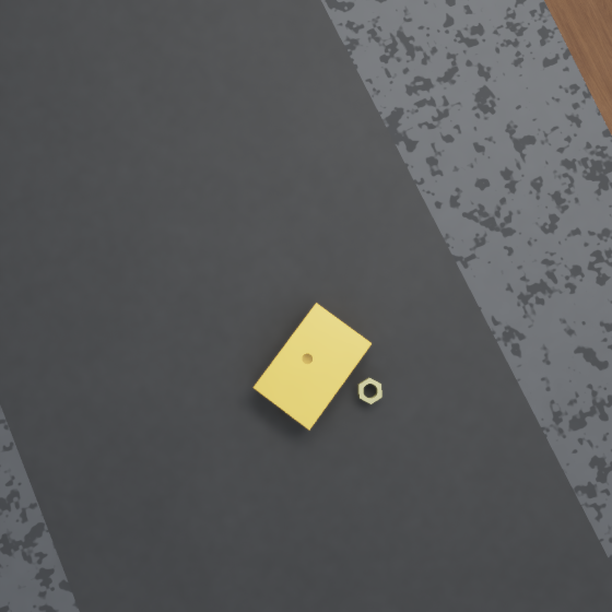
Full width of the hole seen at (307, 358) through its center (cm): 0.7 cm
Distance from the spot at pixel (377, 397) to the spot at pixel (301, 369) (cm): 5.9 cm
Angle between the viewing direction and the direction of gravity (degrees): 7 deg
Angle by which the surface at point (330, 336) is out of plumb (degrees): 90 deg
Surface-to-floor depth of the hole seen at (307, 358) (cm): 0.5 cm
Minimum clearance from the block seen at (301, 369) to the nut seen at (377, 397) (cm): 1.0 cm
